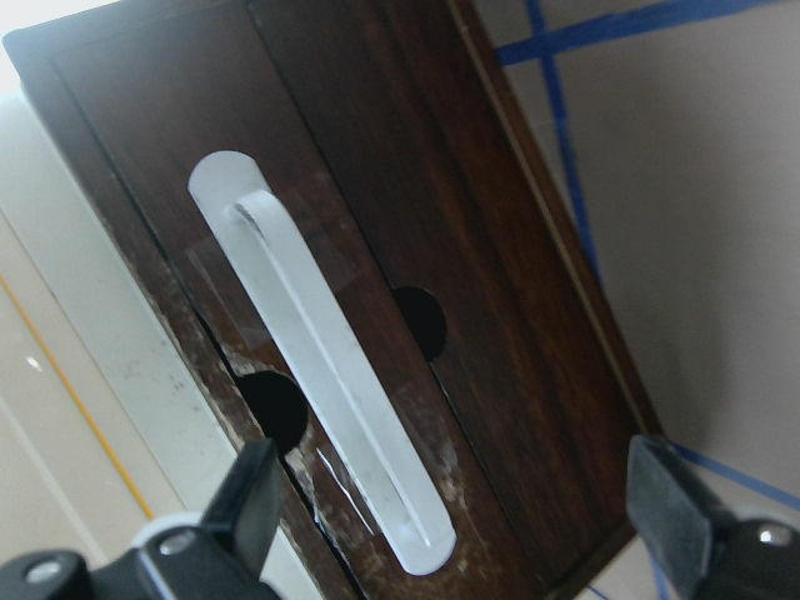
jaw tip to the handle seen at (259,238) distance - 106 millimeters
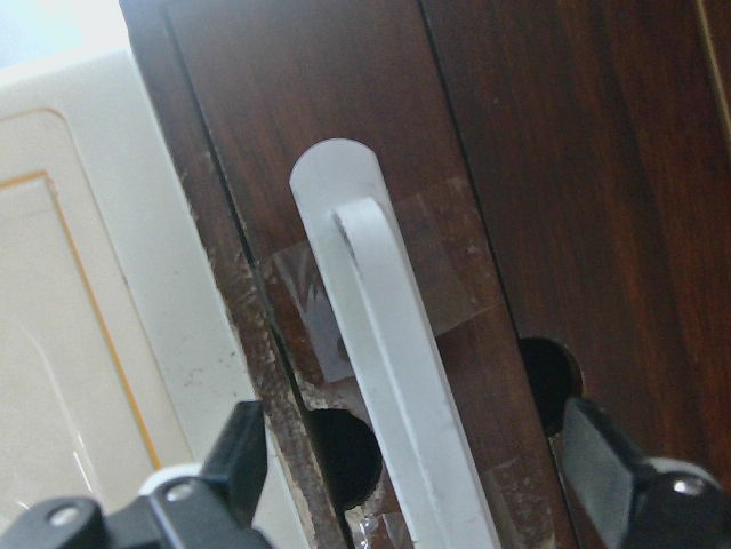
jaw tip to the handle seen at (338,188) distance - 71 millimeters
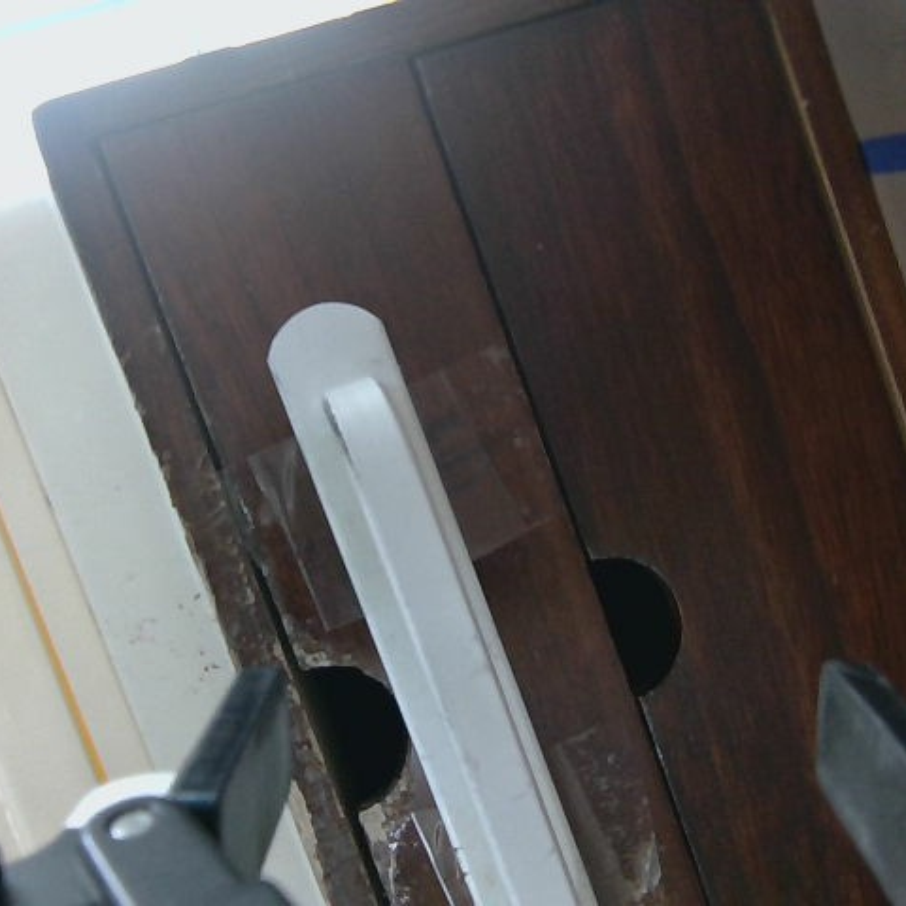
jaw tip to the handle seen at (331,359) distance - 96 millimeters
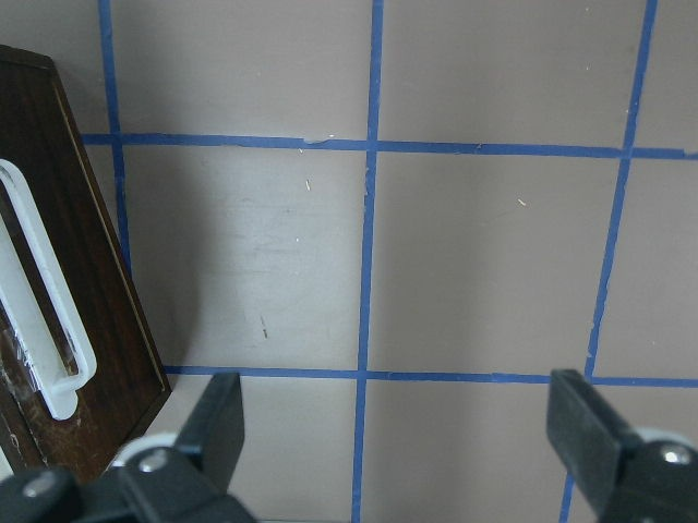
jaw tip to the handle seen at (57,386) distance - 298 millimeters
